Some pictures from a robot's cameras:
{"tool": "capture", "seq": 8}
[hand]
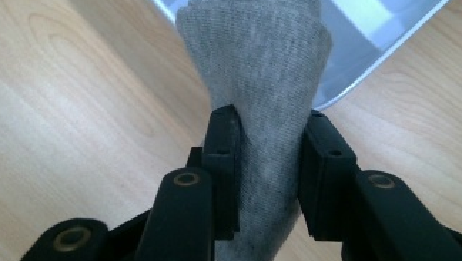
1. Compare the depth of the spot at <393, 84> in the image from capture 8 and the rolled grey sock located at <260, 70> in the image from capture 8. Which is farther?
As for the spot at <393, 84> in the image from capture 8 and the rolled grey sock located at <260, 70> in the image from capture 8, the farther away is the spot at <393, 84> in the image from capture 8.
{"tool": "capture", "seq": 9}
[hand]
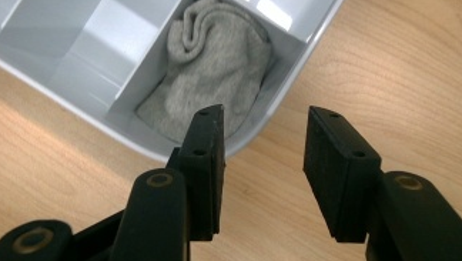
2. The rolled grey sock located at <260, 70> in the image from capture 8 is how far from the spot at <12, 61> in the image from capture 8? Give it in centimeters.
The distance separating the spot at <12, 61> in the image from capture 8 and the rolled grey sock located at <260, 70> in the image from capture 8 is roughly 22.1 cm.
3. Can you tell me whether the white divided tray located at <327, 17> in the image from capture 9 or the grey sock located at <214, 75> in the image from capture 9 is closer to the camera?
Weighing the white divided tray located at <327, 17> in the image from capture 9 against the grey sock located at <214, 75> in the image from capture 9 for camera distance, the nearer is the white divided tray.
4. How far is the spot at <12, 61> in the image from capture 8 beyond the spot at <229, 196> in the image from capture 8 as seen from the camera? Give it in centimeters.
How much farther the spot at <12, 61> in the image from capture 8 is than the spot at <229, 196> in the image from capture 8 from the camera: 14.7 cm.
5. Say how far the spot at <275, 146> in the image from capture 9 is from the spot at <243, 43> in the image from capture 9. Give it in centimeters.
The actual distance between the spot at <275, 146> in the image from capture 9 and the spot at <243, 43> in the image from capture 9 is close to 7.4 cm.
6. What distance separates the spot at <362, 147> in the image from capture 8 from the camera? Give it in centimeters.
Along the camera's viewing axis, the spot at <362, 147> in the image from capture 8 is 22.5 cm out.
